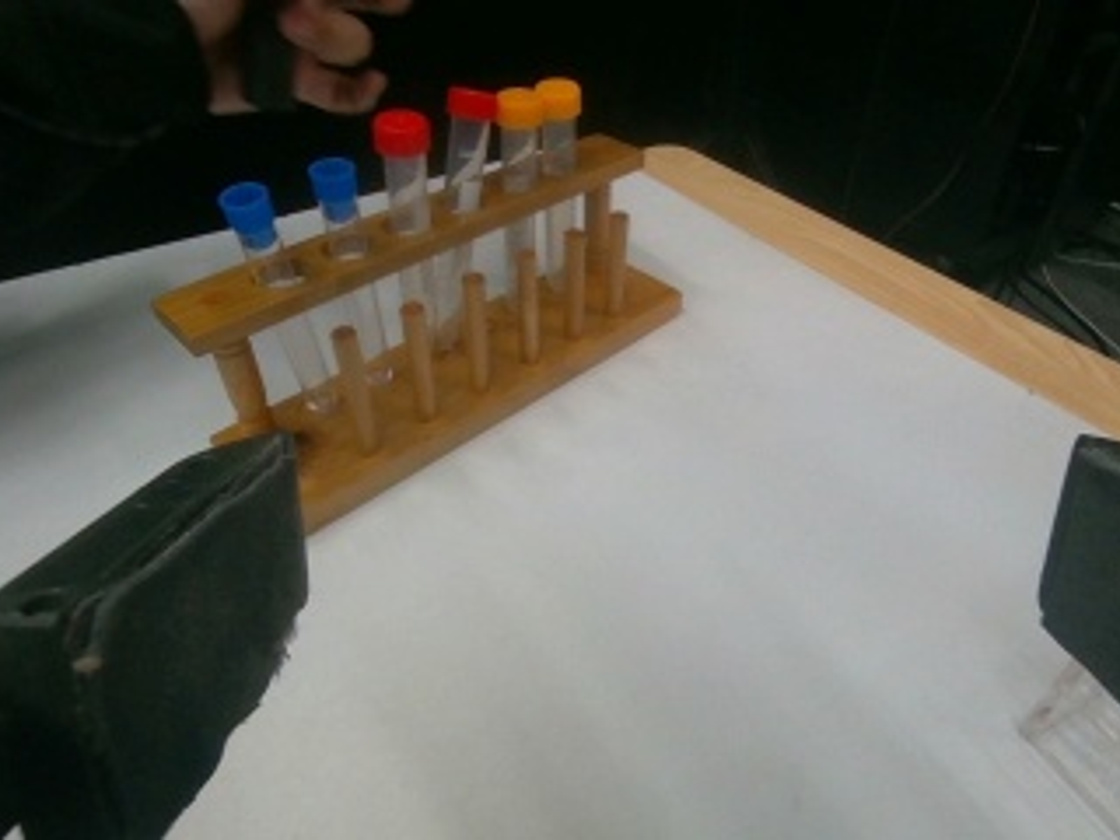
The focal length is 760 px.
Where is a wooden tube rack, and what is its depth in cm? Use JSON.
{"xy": [540, 334], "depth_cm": 38.8}
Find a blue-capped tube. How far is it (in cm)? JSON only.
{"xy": [246, 204], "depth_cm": 26.1}
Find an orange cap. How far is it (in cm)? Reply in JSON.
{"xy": [519, 106], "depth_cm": 32.9}
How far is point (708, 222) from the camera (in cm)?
51.9
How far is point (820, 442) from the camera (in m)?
0.350
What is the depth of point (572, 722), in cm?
24.6
